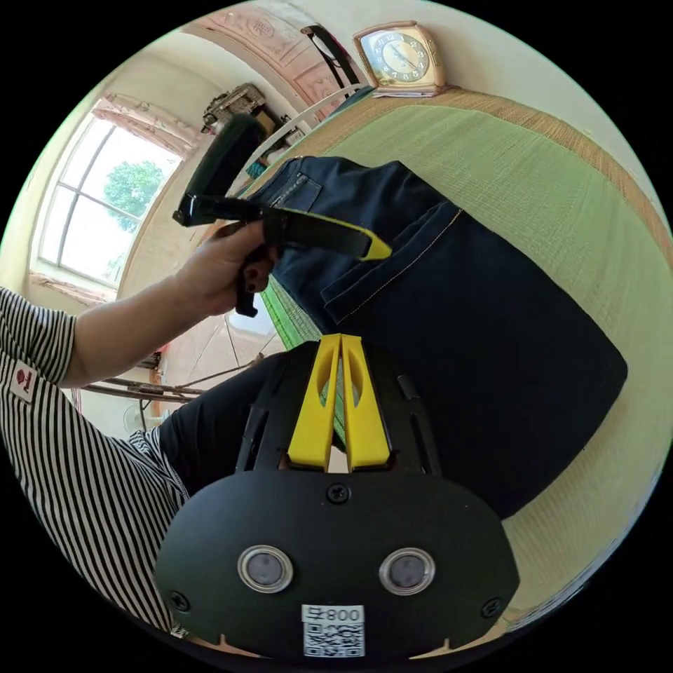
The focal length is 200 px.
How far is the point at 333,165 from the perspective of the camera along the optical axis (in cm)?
40.5

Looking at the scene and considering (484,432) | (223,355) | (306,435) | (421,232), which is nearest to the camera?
(306,435)

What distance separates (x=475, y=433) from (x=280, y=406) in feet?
0.767

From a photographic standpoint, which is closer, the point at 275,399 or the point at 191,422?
the point at 275,399

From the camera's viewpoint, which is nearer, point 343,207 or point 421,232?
point 421,232

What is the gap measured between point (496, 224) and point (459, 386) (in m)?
0.286

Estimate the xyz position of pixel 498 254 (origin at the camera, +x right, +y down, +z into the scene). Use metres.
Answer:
(0.220, -0.124, 0.213)

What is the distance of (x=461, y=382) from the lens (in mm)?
213

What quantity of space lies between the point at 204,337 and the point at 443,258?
248.9 cm

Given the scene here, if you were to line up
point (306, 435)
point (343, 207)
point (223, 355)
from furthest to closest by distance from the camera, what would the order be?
point (223, 355), point (343, 207), point (306, 435)

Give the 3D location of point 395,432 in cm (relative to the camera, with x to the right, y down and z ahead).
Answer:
(2.0, 3.3, 6.8)

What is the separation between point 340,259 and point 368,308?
0.408ft

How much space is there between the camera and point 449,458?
7.82 inches

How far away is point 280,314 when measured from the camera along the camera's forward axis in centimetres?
37.2

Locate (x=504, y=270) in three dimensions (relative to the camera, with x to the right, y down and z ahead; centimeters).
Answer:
(22.0, -9.7, 20.6)

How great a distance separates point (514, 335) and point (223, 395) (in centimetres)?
46.5

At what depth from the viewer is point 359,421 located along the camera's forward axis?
0.072m

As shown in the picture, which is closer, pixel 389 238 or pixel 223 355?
pixel 389 238

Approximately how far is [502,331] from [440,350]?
8.6cm

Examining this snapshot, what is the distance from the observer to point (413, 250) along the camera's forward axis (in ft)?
0.864

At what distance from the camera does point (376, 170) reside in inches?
13.22

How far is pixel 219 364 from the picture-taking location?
1.712 meters

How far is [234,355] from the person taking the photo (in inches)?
63.23
